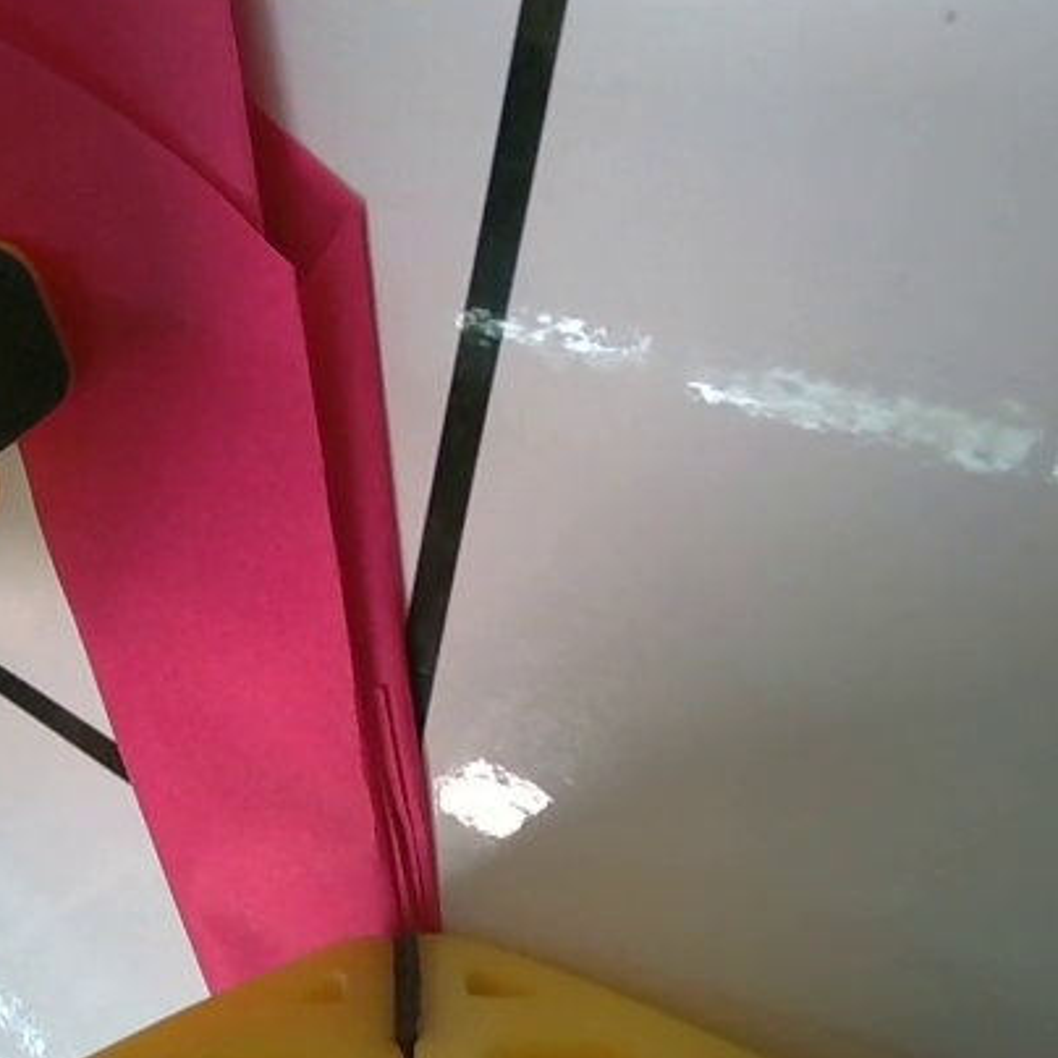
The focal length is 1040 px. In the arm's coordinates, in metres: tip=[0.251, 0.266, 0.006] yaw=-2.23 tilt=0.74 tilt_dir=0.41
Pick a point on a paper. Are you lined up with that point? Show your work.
Paper: pixel (66, 113)
Where the gripper would land if lowered straight down: (423, 982)
Gap right in the picture ≈ -0.033 m
Gap up in the picture ≈ 0.080 m
Picture right, in the arm's axes = (cos(yaw), sin(yaw)) = (cos(-2.23), sin(-2.23)) = (-0.612, -0.790)
Picture up, in the arm's axes = (-sin(yaw), cos(yaw)) = (0.790, -0.612)
Move = gap right * picture right + gap up * picture up = -0.033 * (-0.612, -0.790) + 0.080 * (0.790, -0.612) = (0.083, -0.023) m
Target = tip + move = (0.251, 0.266) + (0.083, -0.023) = (0.334, 0.243) m
Length of the move = sqrt(0.083^2 + (-0.023)^2) = 0.086 m
Lined up (within 0.02 m)? 0.086 >= 0.02, so no
